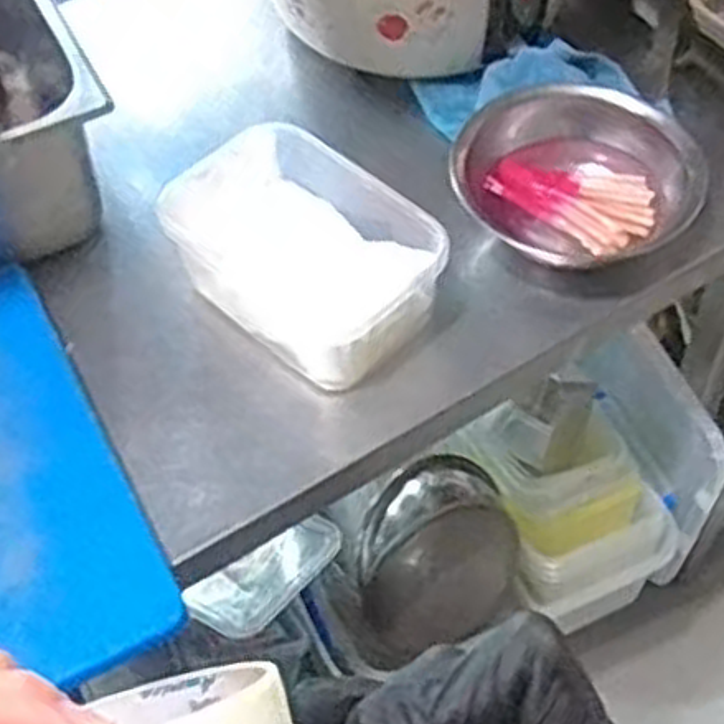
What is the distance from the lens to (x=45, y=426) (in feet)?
2.663

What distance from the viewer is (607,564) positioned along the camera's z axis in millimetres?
1203

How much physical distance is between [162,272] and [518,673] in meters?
0.712

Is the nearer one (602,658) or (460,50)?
(460,50)

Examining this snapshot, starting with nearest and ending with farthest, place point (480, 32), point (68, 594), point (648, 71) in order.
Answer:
point (68, 594), point (480, 32), point (648, 71)

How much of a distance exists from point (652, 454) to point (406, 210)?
0.589m

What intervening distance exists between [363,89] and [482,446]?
42.3cm

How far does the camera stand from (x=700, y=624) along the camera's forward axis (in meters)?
1.555

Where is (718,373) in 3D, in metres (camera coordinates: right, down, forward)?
(0.373, 0.012, 1.138)

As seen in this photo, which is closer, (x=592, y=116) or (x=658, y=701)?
(x=592, y=116)

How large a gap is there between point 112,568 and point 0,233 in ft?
0.950

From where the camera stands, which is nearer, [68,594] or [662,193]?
[68,594]

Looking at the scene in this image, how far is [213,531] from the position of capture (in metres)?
0.766

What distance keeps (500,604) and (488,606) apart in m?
0.030

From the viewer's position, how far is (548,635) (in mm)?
247

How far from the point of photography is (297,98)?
41.74 inches

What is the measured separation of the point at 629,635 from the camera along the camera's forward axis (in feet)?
5.071

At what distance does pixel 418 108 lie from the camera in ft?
3.262

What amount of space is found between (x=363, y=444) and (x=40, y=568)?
0.238 m

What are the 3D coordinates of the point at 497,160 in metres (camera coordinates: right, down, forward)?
(0.110, -0.163, 0.899)

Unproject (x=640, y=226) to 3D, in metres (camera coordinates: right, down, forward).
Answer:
(0.224, -0.109, 0.881)

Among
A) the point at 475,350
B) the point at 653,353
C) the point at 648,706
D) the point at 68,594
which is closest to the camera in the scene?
the point at 68,594

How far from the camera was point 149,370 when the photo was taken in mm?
850
